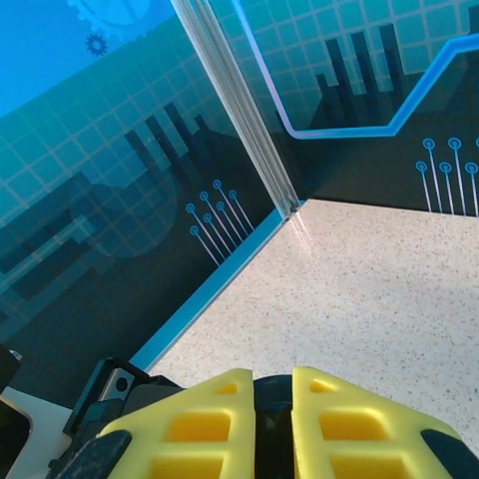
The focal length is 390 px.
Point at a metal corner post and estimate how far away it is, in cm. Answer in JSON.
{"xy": [197, 15], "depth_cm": 64.5}
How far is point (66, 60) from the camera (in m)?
0.552
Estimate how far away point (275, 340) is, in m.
0.569
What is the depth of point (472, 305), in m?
0.479
